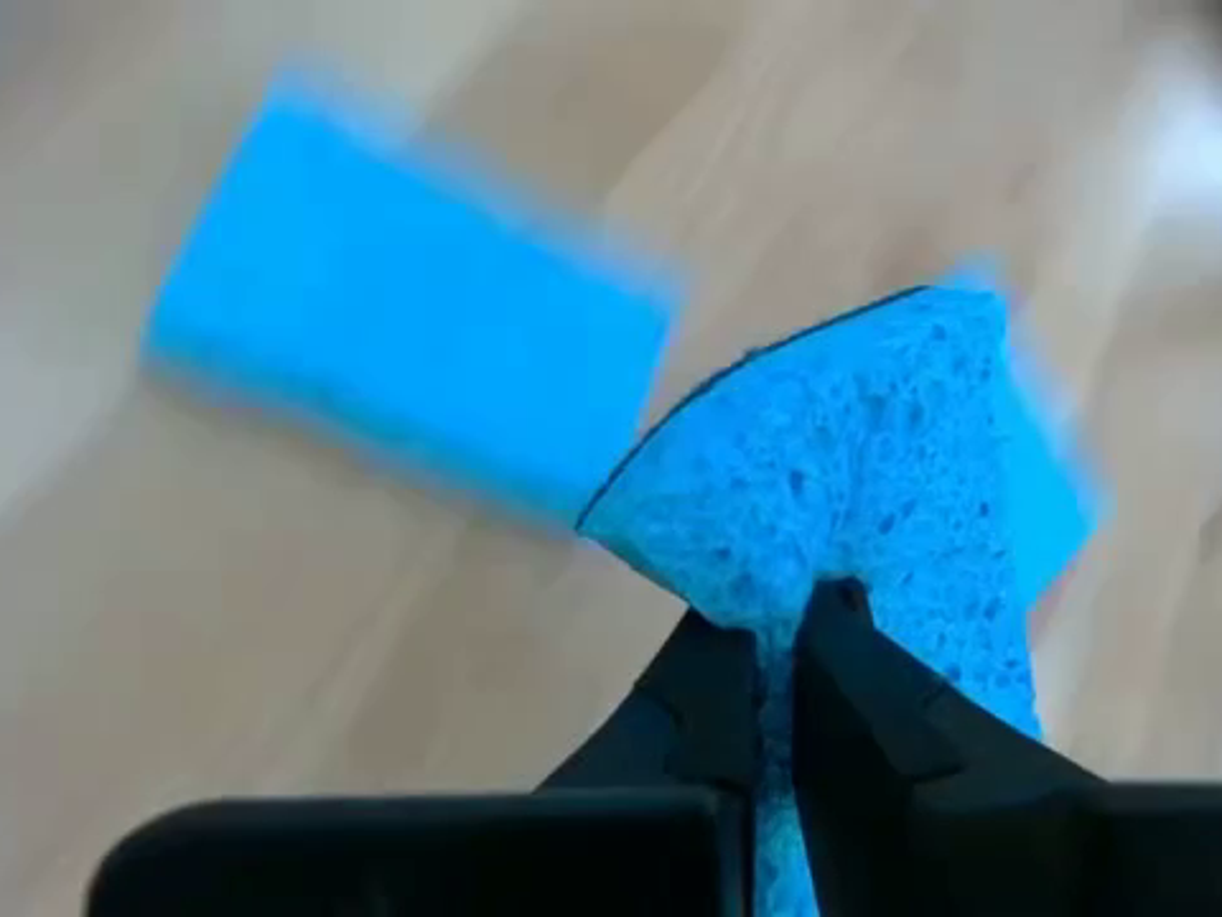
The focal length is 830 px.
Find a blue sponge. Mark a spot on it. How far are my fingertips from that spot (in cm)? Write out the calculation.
Where the fingertips would meet: at (752, 610), depth: about 11.0 cm
Blue sponge: at (372, 304), depth: about 16.7 cm
Ahead = object depth - fingertip depth = 16.7 - 11.0 = 5.7 cm
Right of the fingertips: about -7.2 cm
Down from the fingertips: about -5.2 cm
Total distance = sqrt(ahead^2 + right^2 + down^2) = sqrt(5.7^2 + (-7.2)^2 + (-5.2)^2) = 10.6 cm
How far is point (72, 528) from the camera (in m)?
0.149
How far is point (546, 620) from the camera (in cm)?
19.3
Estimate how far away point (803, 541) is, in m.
0.096
